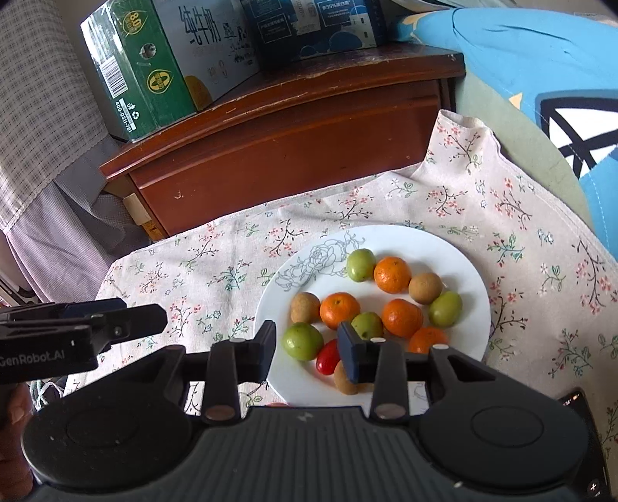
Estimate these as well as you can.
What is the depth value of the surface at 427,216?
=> Roughly 30.9 centimeters.
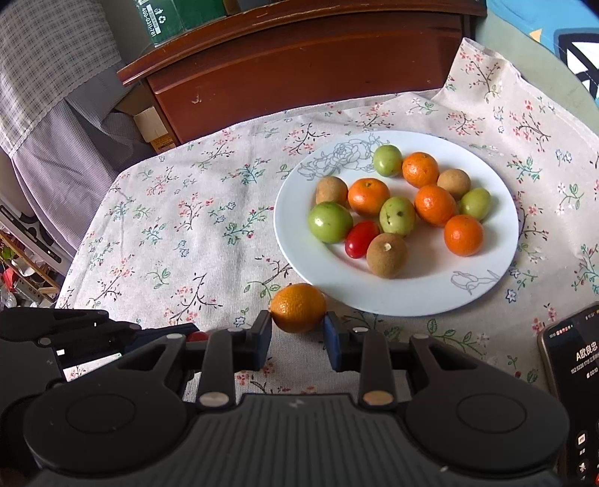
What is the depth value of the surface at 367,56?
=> Roughly 27.4 centimeters.
